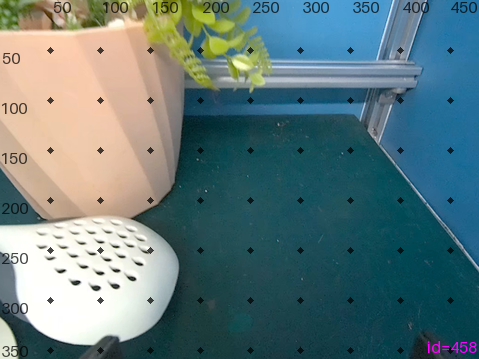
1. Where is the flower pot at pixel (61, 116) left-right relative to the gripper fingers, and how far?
Probably 14.9 cm left.
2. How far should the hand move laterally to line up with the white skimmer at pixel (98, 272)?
Probably 11.6 cm left.
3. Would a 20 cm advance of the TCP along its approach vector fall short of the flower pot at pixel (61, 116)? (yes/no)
no
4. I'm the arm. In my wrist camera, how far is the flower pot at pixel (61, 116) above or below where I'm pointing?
About 2.2 cm up.
